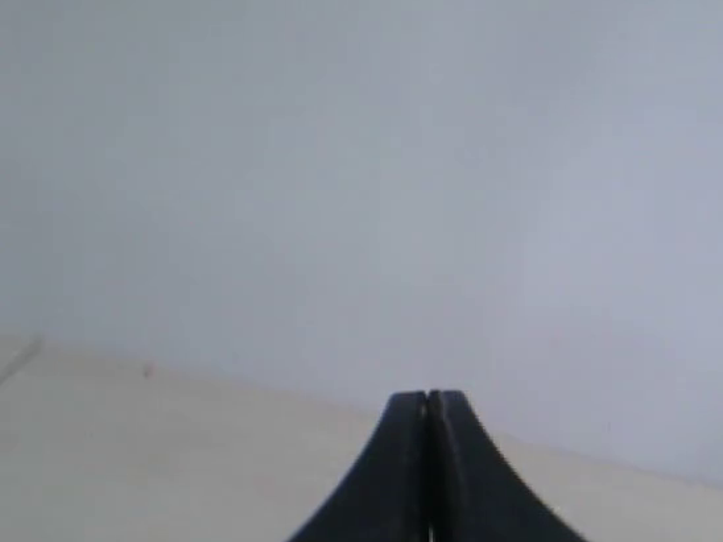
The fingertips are 34.6 centimetres off the table.
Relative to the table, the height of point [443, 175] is 27.3 centimetres.
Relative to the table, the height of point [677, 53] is 41.2 centimetres.
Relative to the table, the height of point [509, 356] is 10.1 centimetres.
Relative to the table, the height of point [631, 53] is 40.4 centimetres.
